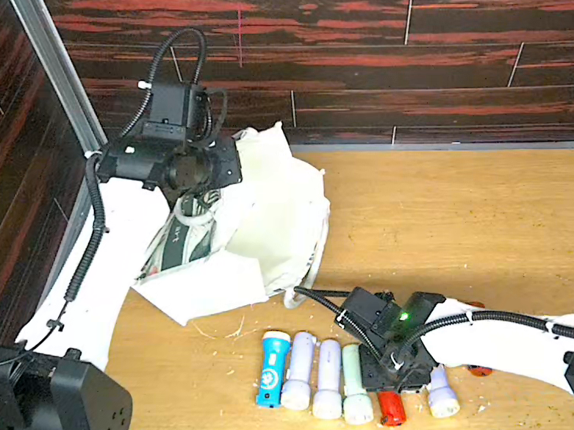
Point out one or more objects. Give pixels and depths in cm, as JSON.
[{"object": "blue flashlight", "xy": [275, 351], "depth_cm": 88.4}]
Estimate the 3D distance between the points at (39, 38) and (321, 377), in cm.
79.5
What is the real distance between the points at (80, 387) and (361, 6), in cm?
76.8
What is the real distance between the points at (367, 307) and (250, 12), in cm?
58.5
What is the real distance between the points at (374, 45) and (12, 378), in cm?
79.9
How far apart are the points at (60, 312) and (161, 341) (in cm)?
51.6
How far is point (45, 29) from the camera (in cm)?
99.0
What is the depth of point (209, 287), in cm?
77.5
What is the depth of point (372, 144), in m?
1.24
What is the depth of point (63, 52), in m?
1.06
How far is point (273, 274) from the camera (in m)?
0.86
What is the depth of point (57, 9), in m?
0.98
